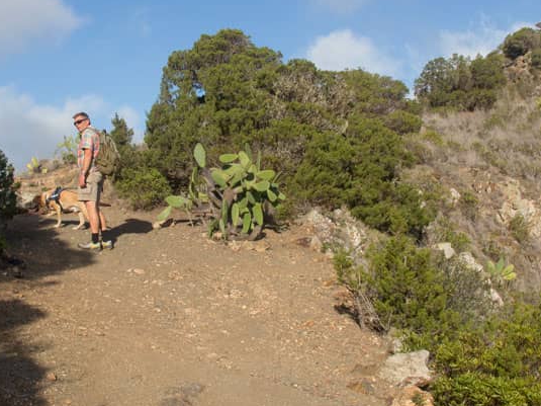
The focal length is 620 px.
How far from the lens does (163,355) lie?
6.09 metres

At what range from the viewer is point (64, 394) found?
16.4 feet

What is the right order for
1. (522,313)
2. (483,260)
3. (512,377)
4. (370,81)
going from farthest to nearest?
(370,81)
(483,260)
(522,313)
(512,377)

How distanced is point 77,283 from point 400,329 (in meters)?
4.09

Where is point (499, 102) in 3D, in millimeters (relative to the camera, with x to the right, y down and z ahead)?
(9109, -4029, 25229)

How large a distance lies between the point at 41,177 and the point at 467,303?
1397cm

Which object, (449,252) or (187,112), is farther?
(187,112)

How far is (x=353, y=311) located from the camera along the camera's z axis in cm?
776

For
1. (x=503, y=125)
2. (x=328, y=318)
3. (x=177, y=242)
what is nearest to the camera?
(x=328, y=318)

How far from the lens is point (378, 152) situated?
1317 centimetres

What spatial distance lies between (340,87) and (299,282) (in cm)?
1063

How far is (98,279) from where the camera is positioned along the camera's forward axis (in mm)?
8286

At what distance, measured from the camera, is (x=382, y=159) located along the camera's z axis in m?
13.0

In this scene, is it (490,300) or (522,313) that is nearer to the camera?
(522,313)

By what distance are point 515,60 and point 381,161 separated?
893 inches

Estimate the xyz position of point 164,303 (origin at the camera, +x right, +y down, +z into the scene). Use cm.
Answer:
(-131, 122, 764)

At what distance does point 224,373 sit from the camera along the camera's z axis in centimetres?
588

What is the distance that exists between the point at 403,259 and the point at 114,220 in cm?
692

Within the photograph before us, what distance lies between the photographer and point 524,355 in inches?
223

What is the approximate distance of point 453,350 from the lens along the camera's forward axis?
5.71 m

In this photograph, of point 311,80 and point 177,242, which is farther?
point 311,80

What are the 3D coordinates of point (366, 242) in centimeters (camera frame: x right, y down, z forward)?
(163, 66, 1083)

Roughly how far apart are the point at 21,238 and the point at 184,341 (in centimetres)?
517
